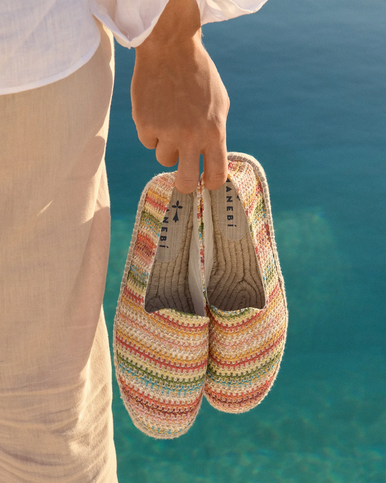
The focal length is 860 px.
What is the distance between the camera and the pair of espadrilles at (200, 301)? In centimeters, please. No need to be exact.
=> about 89cm
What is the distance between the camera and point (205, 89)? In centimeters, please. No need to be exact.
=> about 74cm
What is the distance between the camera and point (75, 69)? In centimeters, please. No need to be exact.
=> about 69cm
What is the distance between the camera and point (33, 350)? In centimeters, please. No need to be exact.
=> about 80cm
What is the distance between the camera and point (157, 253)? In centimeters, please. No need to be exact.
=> about 90cm
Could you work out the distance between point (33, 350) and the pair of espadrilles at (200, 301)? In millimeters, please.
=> about 188mm
